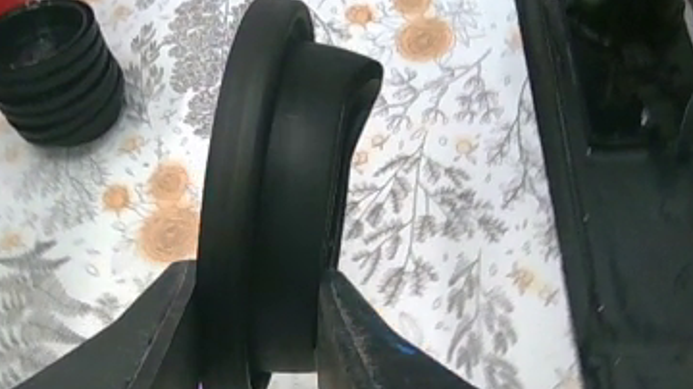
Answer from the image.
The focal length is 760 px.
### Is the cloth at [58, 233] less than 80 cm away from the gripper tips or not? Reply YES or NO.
YES.

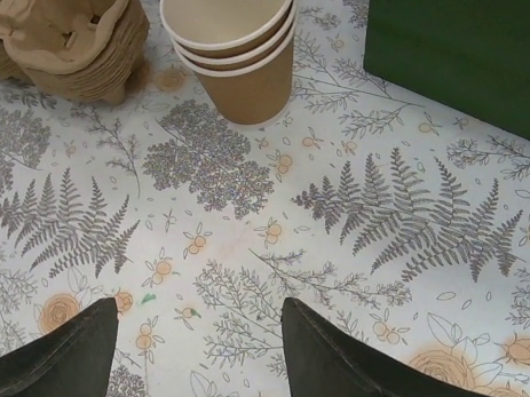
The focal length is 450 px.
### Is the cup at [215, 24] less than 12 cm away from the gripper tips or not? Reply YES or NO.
NO.

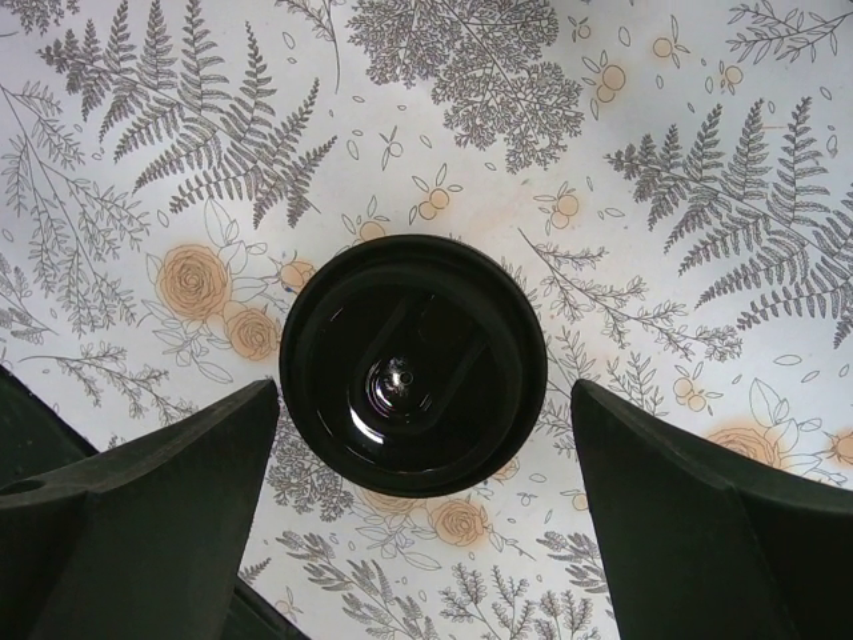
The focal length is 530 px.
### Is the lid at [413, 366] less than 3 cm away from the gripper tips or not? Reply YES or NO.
YES.

